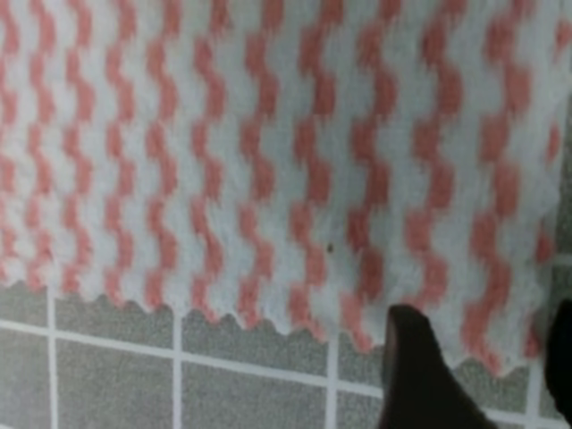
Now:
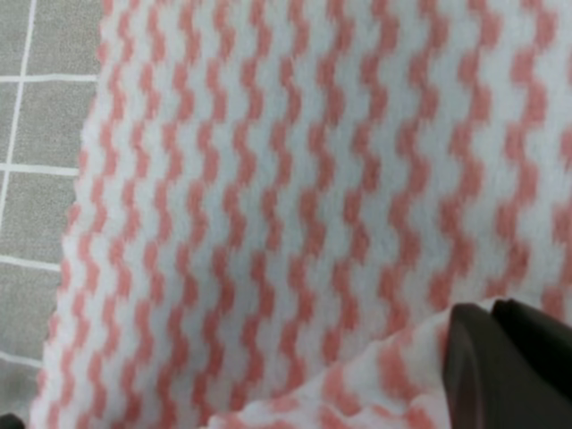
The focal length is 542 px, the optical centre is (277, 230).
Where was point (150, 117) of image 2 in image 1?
out of view
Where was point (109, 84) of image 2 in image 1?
out of view
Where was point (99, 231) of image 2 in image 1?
out of view
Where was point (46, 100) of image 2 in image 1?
out of view
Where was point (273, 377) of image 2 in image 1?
[147, 27]
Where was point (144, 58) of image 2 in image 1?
out of view
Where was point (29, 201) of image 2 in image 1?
out of view
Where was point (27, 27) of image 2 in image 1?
out of view
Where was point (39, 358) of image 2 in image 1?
out of view
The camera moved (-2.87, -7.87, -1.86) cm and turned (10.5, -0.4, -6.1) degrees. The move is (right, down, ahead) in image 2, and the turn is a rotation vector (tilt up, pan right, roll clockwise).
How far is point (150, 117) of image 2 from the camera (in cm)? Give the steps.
Same point in image 1: out of view, so can't triangulate
Depth: about 20.7 cm
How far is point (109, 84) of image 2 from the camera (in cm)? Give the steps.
Same point in image 1: out of view, so can't triangulate
Depth: about 21.6 cm
